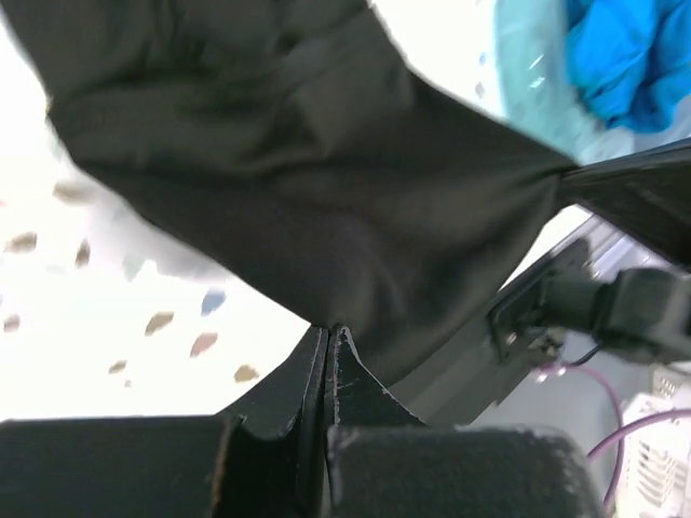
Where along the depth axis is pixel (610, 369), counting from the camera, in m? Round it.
0.63 m.
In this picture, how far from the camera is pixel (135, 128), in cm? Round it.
21 cm.
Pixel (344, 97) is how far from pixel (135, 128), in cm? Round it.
13 cm.
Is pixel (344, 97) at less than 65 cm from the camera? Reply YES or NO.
YES.
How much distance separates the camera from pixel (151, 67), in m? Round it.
0.22 m.
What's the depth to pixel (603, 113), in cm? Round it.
47 cm.
